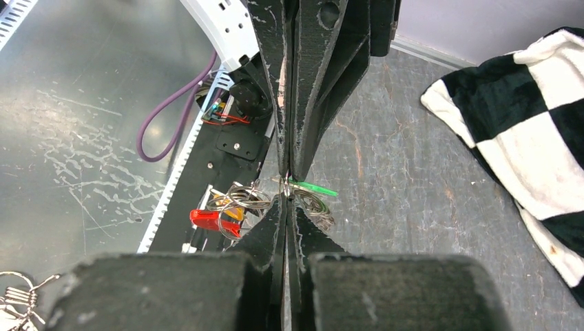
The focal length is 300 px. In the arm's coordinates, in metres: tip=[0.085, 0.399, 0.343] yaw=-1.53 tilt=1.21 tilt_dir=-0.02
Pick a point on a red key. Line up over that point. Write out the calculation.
Red key: pixel (203, 217)
Going straight down, the gripper lands at: (255, 242)
Offset right in the picture ≈ -0.046 m
Offset up in the picture ≈ -0.004 m
Picture right, in the arm's axes = (cos(yaw), sin(yaw)) = (cos(-1.53), sin(-1.53)) = (0.041, -0.999)
Picture up, in the arm's axes = (-sin(yaw), cos(yaw)) = (0.999, 0.041)
Move = offset right × picture right + offset up × picture up = -0.046 × (0.041, -0.999) + (-0.004) × (0.999, 0.041) = (-0.006, 0.046) m
Goal = tip + move = (0.085, 0.399) + (-0.006, 0.046) = (0.079, 0.445) m
Distance to move = √((-0.006)² + 0.046²) = 0.046 m
Already lined up (within 0.02 m)? 0.046 ≥ 0.02, so no
